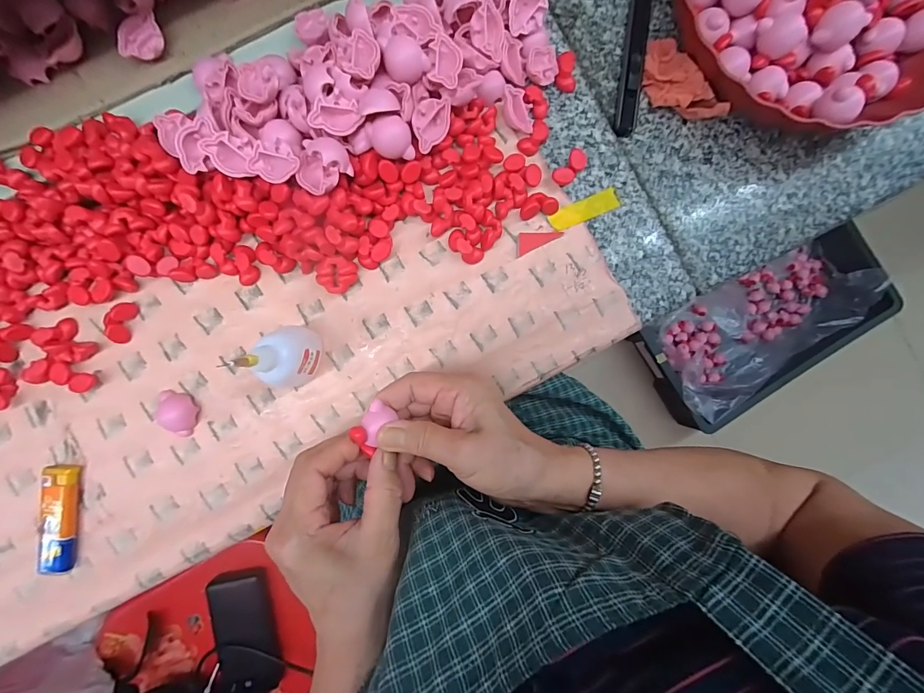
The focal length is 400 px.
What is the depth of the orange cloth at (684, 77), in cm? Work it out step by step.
Edge pixels: (649, 41), (714, 118)
Actual size ~ 8.2 cm
Apparent size = sqrt((714 - 649)**2 + (118 - 41)**2) = 101 px
Depth = focal length * actual size / apparent size = 400 * 8.2 / 101 = 32.5 cm
